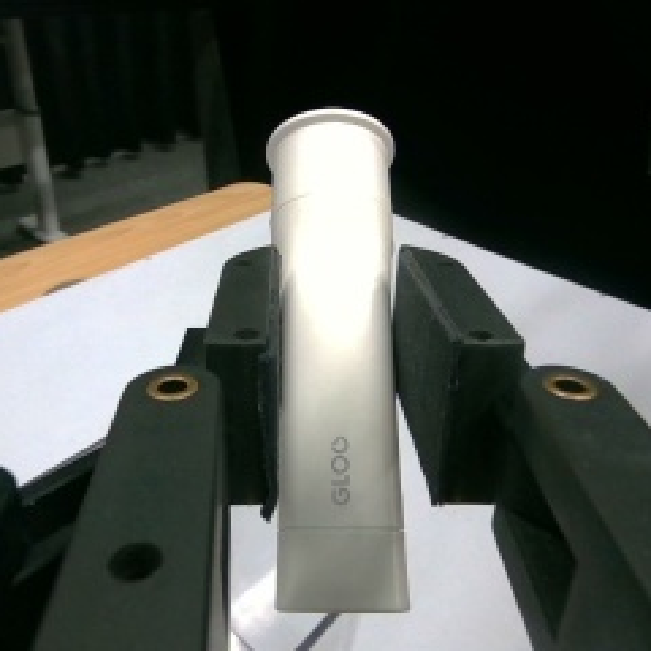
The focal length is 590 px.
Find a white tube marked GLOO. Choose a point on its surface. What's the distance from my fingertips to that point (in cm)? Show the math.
Where the fingertips would meet: at (351, 336), depth ≈ 11.2 cm
White tube marked GLOO: at (334, 313), depth ≈ 9.8 cm
Ahead = object depth - fingertip depth = 9.8 - 11.2 = -1.4 cm
Right of the fingertips ≈ -0.4 cm
Down from the fingertips ≈ -0.4 cm
Straight-line distance = √(ahead² + right² + down²) = √((-1.4)² + (-0.4)² + (-0.4)²) = 1.5 cm
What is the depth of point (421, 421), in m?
0.09
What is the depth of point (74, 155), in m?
2.29
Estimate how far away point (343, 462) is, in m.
0.09
